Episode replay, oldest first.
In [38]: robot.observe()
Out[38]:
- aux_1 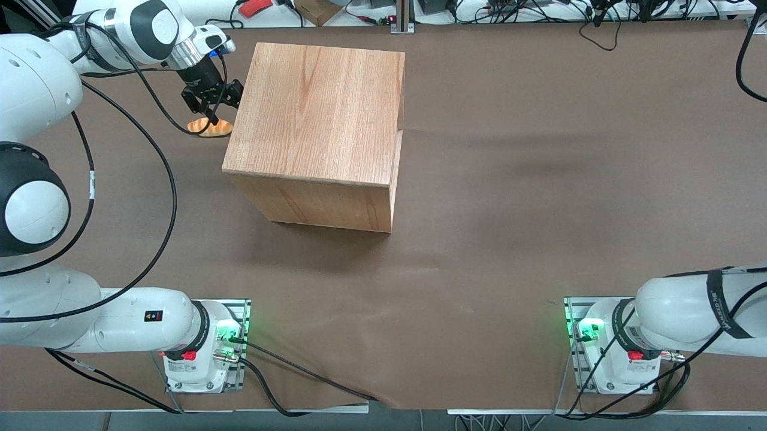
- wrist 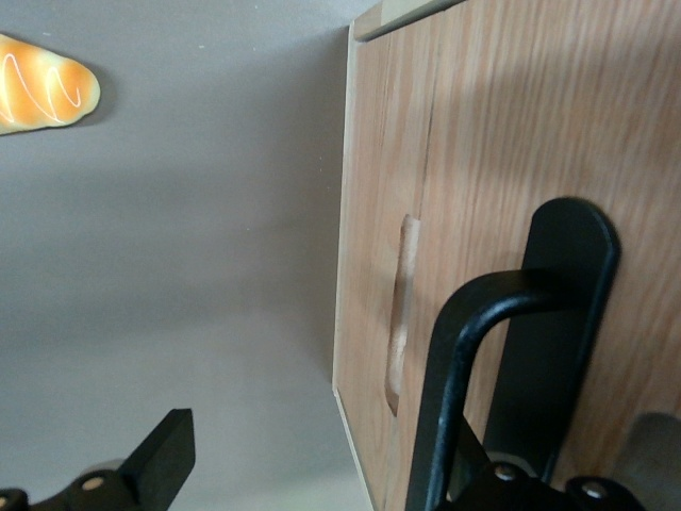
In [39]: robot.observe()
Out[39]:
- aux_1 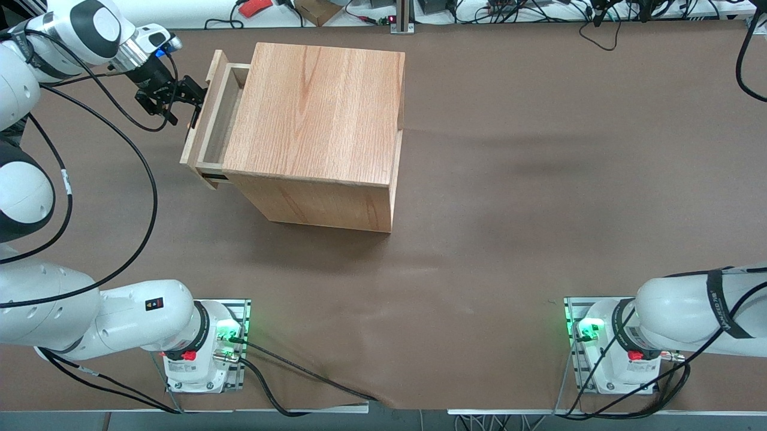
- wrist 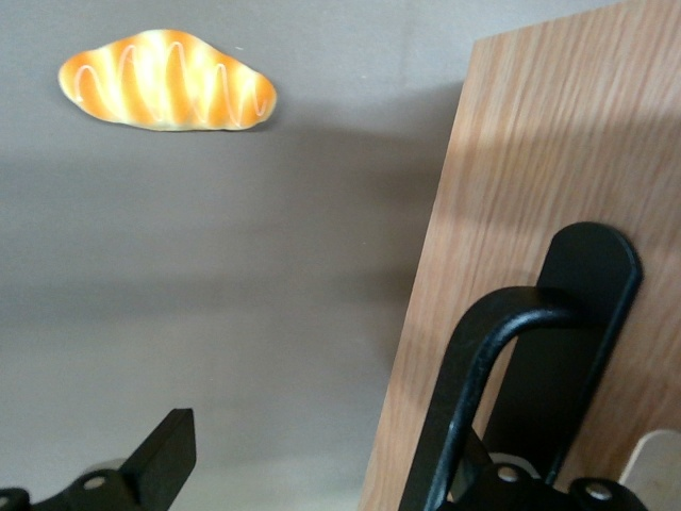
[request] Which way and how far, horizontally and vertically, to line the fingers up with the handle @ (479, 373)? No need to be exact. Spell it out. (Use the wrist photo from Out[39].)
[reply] right: five centimetres, then up: three centimetres
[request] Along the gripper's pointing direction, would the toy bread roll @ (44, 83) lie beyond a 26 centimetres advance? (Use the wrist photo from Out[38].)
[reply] no
